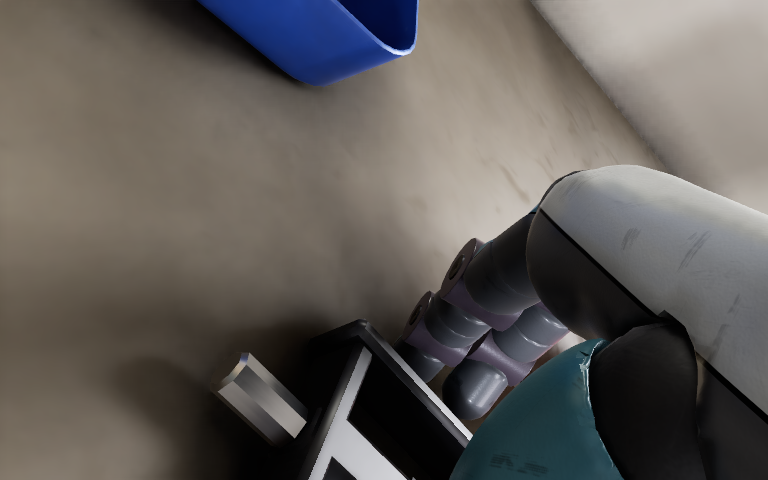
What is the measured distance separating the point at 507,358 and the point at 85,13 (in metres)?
0.174

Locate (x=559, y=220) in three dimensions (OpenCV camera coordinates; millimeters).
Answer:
(35, -4, 140)

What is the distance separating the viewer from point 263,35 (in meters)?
0.254

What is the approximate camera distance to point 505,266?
17.9 centimetres

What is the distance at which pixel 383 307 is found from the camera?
0.265m

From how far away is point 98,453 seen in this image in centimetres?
16.2

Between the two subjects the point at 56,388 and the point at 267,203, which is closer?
the point at 56,388

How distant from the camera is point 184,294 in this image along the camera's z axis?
0.197 m

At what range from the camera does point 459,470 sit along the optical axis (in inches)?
4.28

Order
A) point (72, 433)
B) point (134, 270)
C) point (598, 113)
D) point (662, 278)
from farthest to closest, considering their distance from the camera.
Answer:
point (598, 113) > point (134, 270) > point (72, 433) > point (662, 278)

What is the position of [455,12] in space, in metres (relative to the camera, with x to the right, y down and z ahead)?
(0.044, -0.141, 0.429)

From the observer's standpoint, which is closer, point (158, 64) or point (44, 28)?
point (44, 28)

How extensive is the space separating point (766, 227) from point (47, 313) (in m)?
0.151

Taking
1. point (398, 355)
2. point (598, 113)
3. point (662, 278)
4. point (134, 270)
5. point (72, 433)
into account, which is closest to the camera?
point (662, 278)

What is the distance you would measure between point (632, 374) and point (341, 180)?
0.634ft

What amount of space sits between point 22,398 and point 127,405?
2.5 cm

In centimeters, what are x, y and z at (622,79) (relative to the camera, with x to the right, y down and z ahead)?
(22.2, -14.9, 64.4)

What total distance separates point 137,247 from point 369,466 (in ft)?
0.291

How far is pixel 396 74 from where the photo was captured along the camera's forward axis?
0.341 metres

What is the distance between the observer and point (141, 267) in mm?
190

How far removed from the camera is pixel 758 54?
61.3 centimetres

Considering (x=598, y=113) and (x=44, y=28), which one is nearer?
(x=44, y=28)
